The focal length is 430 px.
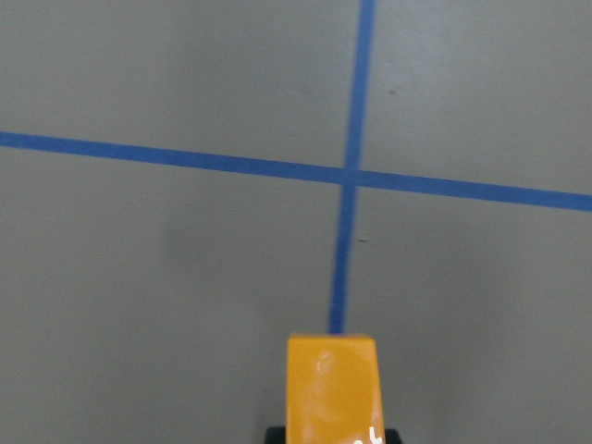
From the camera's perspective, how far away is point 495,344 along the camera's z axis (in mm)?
261

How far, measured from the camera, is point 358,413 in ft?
0.480

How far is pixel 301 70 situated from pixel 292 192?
0.082m

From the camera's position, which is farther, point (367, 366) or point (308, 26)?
point (308, 26)

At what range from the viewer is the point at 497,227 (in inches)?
10.53

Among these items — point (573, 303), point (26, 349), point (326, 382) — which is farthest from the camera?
point (26, 349)

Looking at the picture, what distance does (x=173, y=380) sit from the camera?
0.898ft

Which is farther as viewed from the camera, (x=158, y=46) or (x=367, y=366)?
(x=158, y=46)

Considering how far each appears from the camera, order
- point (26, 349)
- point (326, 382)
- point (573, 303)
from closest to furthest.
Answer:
point (326, 382) → point (573, 303) → point (26, 349)

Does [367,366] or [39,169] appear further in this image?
[39,169]

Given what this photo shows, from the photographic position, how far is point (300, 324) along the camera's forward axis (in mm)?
271

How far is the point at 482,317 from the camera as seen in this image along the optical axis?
26.3cm

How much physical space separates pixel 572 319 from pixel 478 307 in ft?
0.184

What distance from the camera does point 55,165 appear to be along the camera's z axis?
29.3 cm

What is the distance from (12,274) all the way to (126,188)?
0.096 meters

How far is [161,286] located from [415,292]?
0.163 m

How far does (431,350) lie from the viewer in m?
0.263

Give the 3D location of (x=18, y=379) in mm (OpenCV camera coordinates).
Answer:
(-184, 105, 280)

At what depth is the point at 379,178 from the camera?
27.6cm

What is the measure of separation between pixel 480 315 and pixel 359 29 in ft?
0.659

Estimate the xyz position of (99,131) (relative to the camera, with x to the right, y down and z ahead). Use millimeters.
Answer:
(-136, -61, 293)

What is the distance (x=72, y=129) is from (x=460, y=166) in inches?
10.28

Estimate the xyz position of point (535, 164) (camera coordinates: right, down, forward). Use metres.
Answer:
(0.150, -0.036, 0.270)
